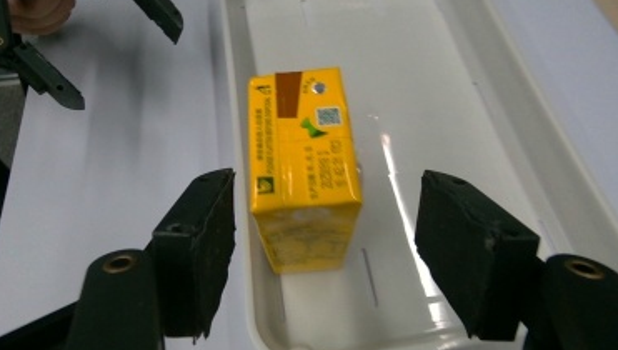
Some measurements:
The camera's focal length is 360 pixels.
distance from camera to the point at (19, 62) in centimeters? Tell me briefly.
18.6 centimetres from the camera.

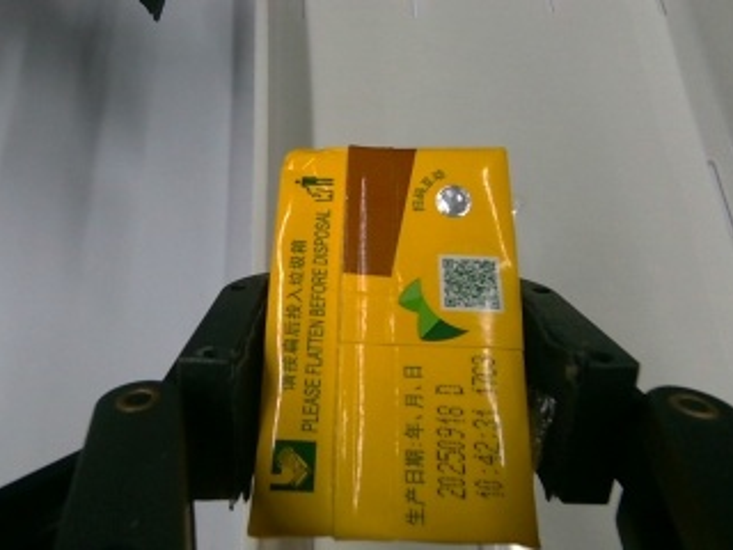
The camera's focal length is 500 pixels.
distance from camera to the point at (243, 207) in centimeters? Tell me briefly.
20.0 centimetres from the camera.

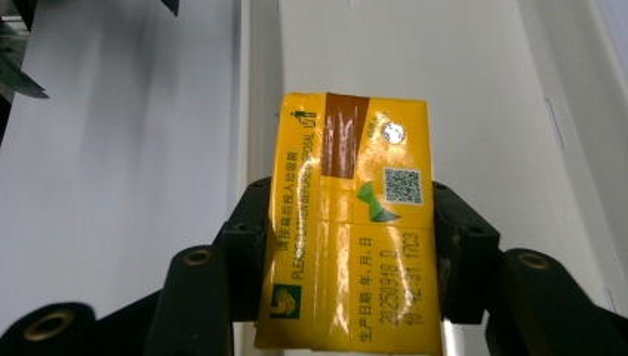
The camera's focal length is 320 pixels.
distance from camera to the point at (347, 168) in centimeters? Tell me briefly.
8.6 centimetres from the camera.

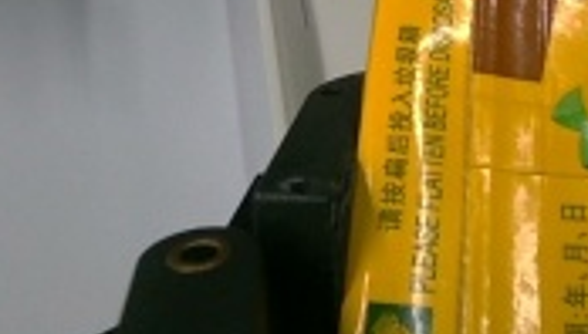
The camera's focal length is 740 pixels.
distance from camera to the point at (187, 5) in centimeters? Tell me briefly.
31.8 centimetres from the camera.

